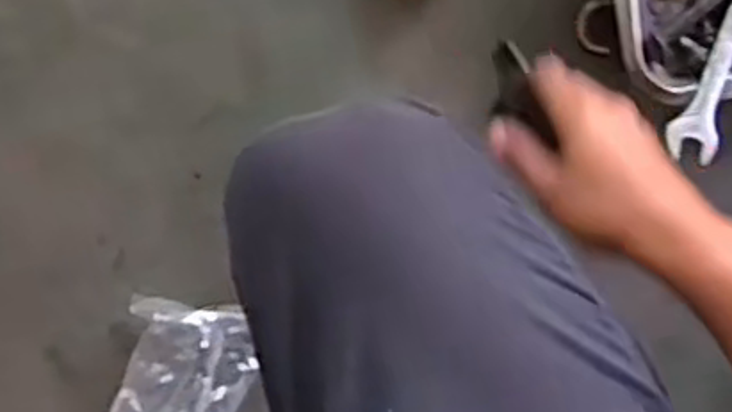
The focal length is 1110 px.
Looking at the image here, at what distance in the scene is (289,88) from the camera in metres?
0.74

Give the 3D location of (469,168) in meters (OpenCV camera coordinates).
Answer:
(0.048, -0.017, 0.511)

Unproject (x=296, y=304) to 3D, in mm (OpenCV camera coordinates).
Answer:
(-29, 42, 495)

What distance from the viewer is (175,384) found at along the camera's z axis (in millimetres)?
748

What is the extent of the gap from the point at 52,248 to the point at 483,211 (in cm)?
37.1

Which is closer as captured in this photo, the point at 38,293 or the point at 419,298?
the point at 419,298

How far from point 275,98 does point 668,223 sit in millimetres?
303

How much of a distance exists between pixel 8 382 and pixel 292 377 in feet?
1.10

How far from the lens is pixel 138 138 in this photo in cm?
76.4

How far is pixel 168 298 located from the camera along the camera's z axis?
2.515 ft

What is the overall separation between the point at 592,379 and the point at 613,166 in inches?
4.75

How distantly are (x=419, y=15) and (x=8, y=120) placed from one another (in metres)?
0.28

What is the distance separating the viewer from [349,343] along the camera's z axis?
483 mm

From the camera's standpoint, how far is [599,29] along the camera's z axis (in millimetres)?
750

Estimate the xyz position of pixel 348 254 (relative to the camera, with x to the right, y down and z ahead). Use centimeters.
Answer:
(-0.7, 2.0, 48.4)

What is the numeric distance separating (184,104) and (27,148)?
0.344 feet

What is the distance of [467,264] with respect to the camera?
1.593 ft

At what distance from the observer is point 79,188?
0.77m

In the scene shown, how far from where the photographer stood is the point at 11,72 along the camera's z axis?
771mm
